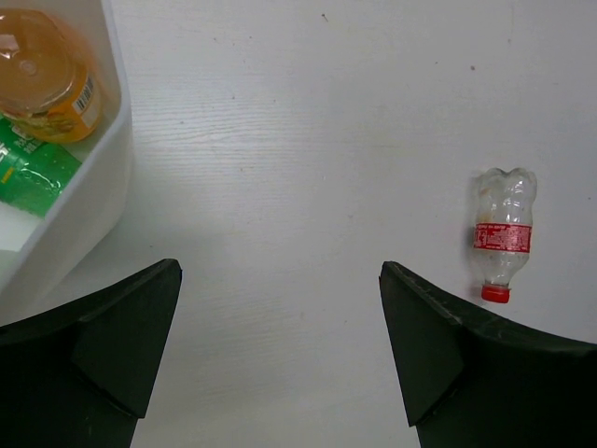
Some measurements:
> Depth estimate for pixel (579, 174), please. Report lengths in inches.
20.4
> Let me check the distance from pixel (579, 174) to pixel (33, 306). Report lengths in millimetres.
687
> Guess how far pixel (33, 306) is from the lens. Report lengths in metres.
0.320
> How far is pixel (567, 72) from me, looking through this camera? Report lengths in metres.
0.507
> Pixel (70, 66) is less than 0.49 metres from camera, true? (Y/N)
Y
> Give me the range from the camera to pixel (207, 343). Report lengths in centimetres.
36.8
